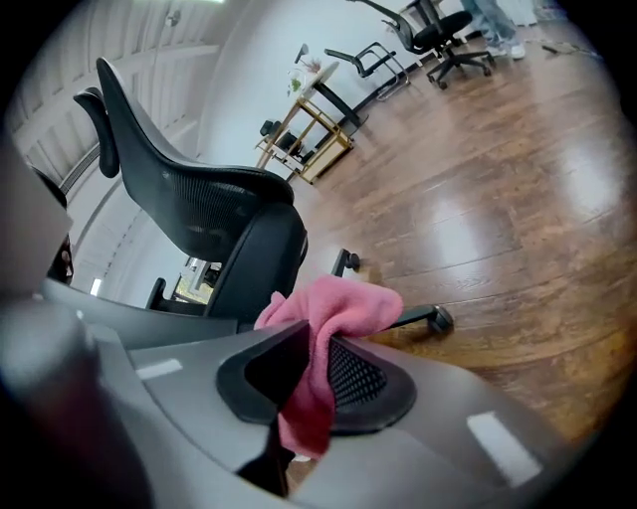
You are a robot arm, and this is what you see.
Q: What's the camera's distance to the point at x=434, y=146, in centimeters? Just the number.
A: 52.9
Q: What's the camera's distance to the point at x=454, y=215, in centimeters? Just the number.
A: 38.1
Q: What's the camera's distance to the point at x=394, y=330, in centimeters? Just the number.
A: 38.9
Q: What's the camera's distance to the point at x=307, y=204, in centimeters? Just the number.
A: 155.8
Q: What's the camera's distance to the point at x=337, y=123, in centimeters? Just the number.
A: 221.3
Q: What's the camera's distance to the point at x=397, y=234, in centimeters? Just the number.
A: 53.7
